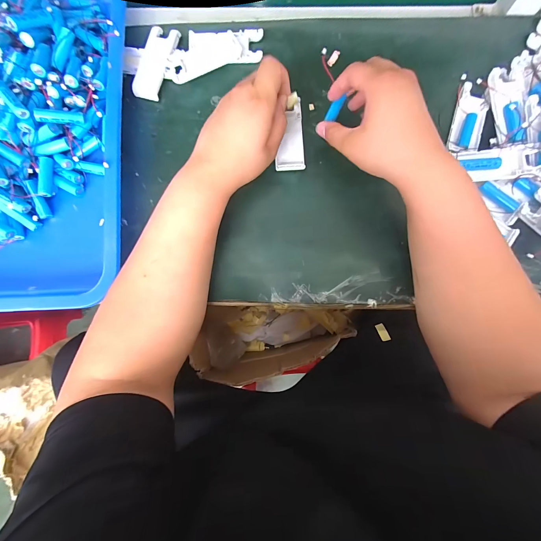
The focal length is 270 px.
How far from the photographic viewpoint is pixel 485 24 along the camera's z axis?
1.217 ft

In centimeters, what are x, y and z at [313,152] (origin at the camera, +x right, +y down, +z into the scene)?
(5.8, -16.0, 36.3)

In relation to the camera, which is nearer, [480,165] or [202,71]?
[480,165]

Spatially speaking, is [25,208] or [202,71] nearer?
[25,208]

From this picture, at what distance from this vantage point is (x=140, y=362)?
27.1 centimetres

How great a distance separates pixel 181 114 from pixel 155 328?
30.5cm

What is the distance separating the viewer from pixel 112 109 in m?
0.331

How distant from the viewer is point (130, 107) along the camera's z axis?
1.234 ft

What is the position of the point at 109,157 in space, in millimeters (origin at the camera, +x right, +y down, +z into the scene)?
(-195, -137, 323)

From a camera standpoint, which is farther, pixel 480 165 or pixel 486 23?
pixel 486 23

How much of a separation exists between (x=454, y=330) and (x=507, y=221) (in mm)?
168

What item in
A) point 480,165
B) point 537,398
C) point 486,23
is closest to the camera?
point 537,398

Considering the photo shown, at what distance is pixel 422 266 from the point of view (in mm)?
291

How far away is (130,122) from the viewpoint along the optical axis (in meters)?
0.374

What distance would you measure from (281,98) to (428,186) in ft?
0.594

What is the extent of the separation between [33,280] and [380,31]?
1.920 ft

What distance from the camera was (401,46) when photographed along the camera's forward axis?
369 mm

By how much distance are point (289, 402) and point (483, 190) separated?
0.376m

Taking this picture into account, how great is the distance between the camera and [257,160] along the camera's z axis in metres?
0.292

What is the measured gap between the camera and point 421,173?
10.14 inches

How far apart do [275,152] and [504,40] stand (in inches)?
14.73

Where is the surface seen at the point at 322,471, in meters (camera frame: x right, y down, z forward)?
(0.046, 0.179, 0.238)

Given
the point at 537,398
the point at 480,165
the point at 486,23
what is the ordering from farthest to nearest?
the point at 486,23
the point at 480,165
the point at 537,398
